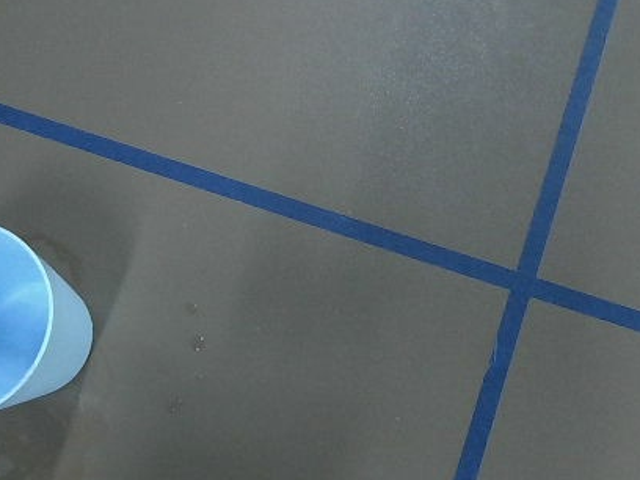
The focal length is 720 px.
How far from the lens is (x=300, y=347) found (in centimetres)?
35.3

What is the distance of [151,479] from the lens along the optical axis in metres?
0.34

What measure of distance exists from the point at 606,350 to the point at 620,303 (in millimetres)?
25

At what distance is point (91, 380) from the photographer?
0.35 meters

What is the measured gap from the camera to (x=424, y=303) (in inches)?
14.07

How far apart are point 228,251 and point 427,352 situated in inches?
4.35

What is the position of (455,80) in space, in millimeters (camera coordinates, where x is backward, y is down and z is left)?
(-381, -83, -71)

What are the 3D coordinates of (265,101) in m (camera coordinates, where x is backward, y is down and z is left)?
(-0.379, -0.072, 0.028)

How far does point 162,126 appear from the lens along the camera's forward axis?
1.234ft

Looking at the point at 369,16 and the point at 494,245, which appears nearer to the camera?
the point at 494,245

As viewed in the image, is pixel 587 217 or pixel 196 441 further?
pixel 587 217

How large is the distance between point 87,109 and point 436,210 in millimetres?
189

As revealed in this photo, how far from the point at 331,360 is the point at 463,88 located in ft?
0.51

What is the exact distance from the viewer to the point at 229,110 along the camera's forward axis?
14.88 inches

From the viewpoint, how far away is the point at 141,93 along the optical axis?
1.246ft

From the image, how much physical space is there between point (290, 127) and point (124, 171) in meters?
0.09

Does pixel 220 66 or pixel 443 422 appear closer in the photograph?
pixel 443 422

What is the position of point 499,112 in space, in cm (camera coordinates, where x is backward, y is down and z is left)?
(-37.8, -6.6, -9.3)

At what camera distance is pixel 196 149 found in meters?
0.37

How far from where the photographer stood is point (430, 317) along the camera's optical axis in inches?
14.02

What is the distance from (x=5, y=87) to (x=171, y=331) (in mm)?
158
